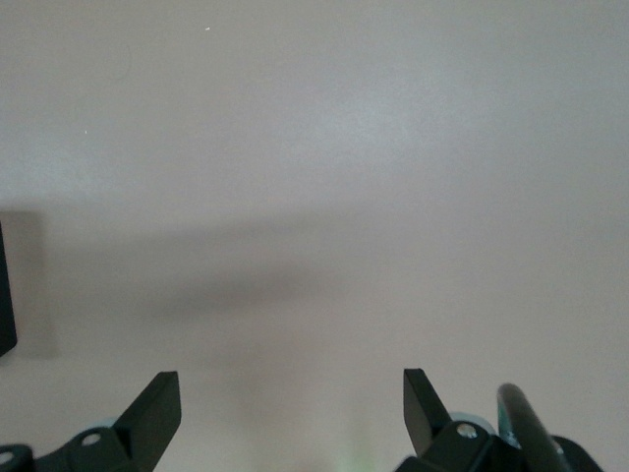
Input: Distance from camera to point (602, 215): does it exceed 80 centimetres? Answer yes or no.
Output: no
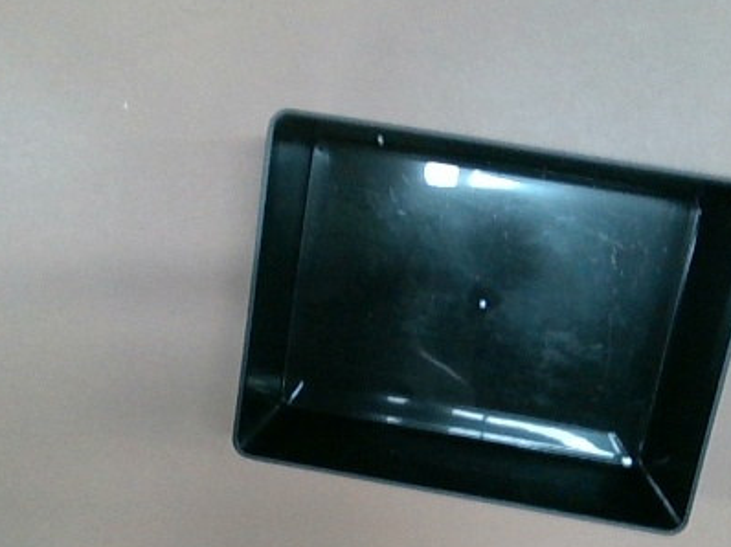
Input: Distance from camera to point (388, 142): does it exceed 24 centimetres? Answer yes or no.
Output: yes
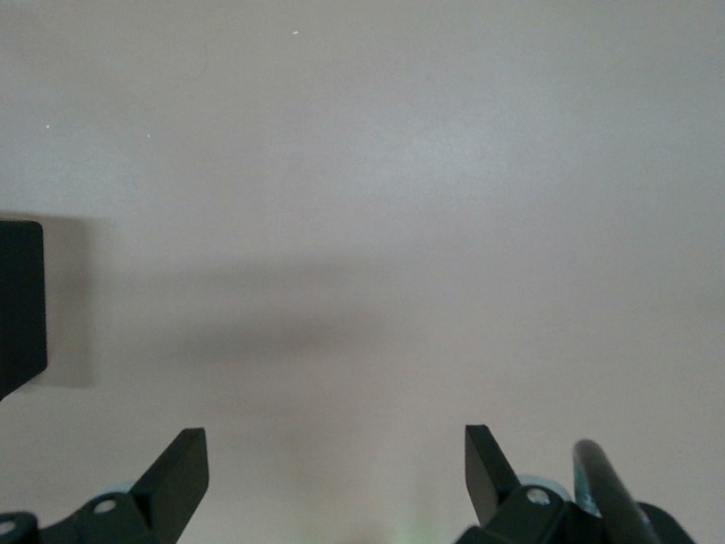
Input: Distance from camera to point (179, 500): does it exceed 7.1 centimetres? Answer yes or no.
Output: yes
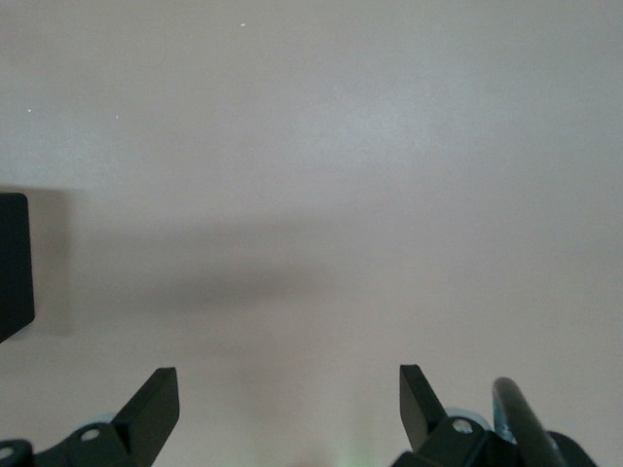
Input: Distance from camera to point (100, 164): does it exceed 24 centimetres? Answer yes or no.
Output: yes
